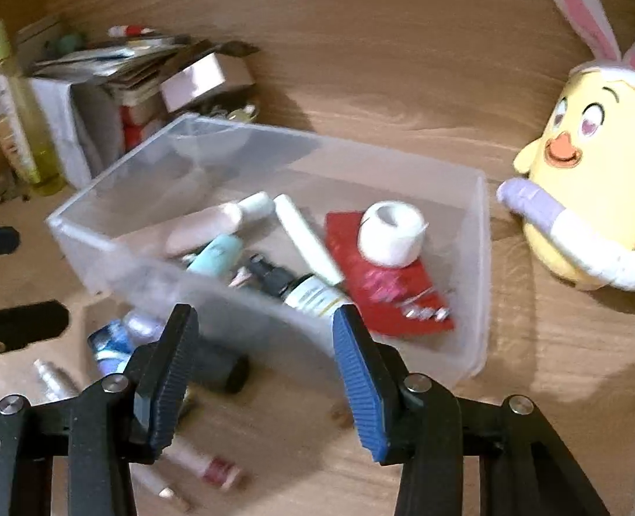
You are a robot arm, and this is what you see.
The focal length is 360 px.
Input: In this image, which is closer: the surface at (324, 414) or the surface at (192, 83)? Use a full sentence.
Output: Comparing the surface at (324, 414) and the surface at (192, 83), the smaller distance from the camera belongs to the surface at (324, 414).
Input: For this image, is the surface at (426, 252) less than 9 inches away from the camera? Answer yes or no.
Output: No
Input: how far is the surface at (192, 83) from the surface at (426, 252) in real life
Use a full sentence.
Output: The surface at (426, 252) and the surface at (192, 83) are 10.5 inches apart.
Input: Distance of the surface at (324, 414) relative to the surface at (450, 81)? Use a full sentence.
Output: The estimated distance from the surface at (324, 414) to the surface at (450, 81) is 12.2 inches.
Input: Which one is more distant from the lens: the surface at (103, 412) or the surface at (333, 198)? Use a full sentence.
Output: Of the surface at (103, 412) and the surface at (333, 198), the one with the larger depth is the surface at (333, 198).
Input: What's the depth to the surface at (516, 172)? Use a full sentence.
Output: Seen from the camera, the surface at (516, 172) lies at a depth of 13.5 inches.
